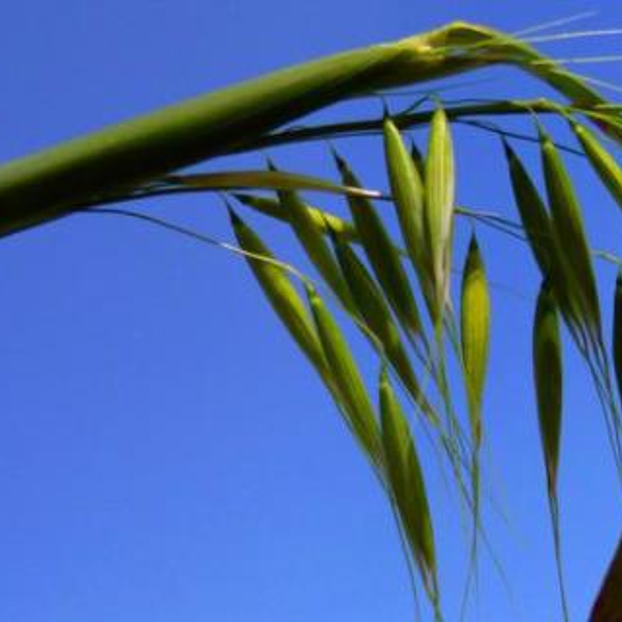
Relative to the camera, the green seed pod near (407, 483) sits at a depth of 23.6 cm.
The estimated length of the green seed pod near (407, 483) is 2.4 cm.
